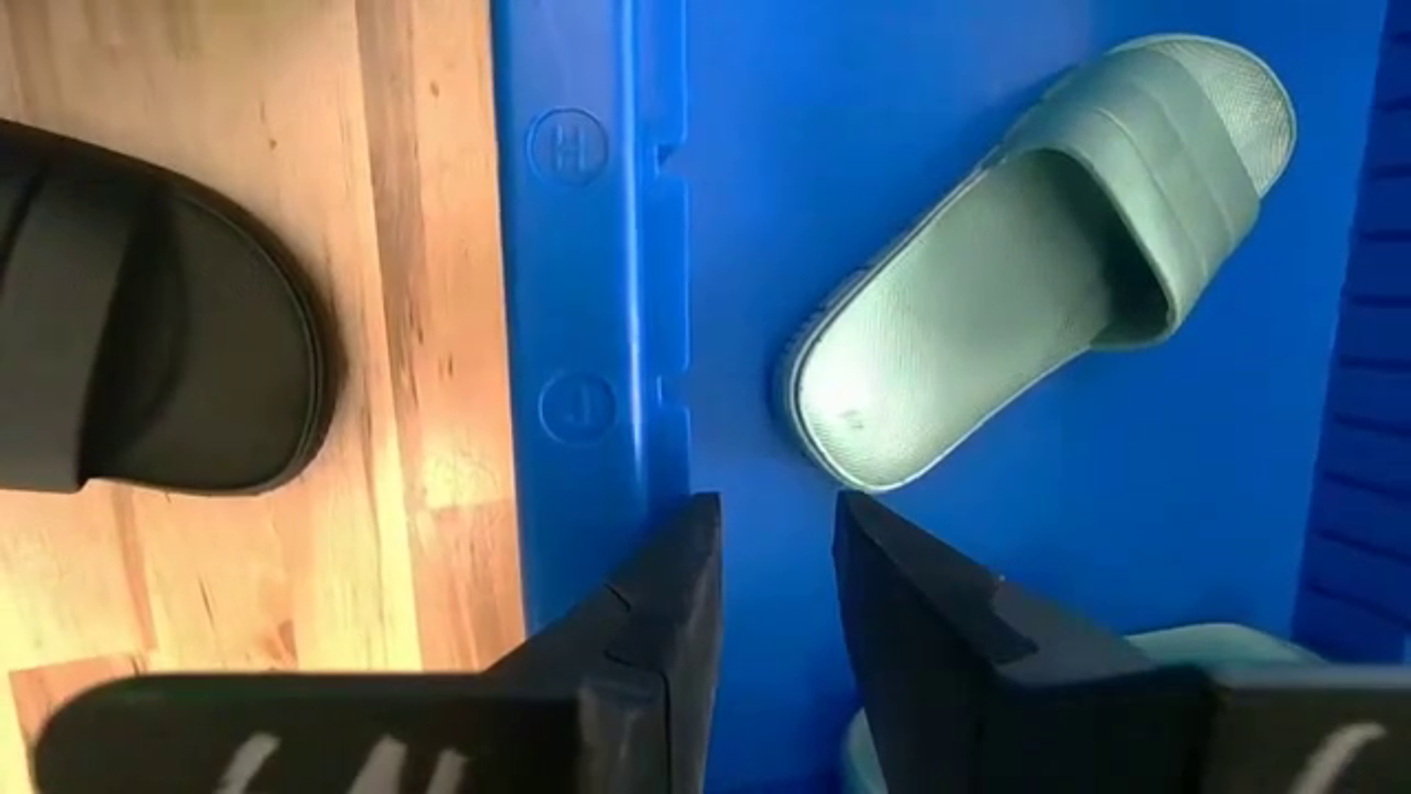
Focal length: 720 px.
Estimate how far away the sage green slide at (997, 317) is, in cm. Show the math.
True span ≈ 25.2 cm
Opposite edges: (832, 473), (1265, 67)
Apparent span = √((1265 − 832)² + (473 − 67)²) = 594 px
Depth = focal length × true span / apparent span = 720 × 25.2 / 594 = 30.5 cm
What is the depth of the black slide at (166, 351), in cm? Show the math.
True span ≈ 10.0 cm
Opposite edges: (166, 173), (166, 488)
Apparent span = 488 − 173 = 315 px
Depth = focal length × true span / apparent span = 720 × 10.0 / 315 = 22.9 cm
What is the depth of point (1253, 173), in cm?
29.1
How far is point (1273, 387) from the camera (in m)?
0.375
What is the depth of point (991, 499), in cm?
34.2
